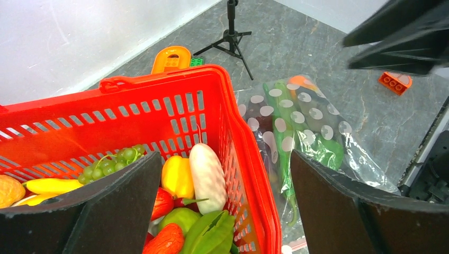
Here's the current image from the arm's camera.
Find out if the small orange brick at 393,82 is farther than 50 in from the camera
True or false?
False.
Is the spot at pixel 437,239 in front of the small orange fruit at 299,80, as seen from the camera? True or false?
True.
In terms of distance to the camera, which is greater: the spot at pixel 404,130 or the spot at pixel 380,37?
spot at pixel 404,130
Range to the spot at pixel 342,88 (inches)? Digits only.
22.5
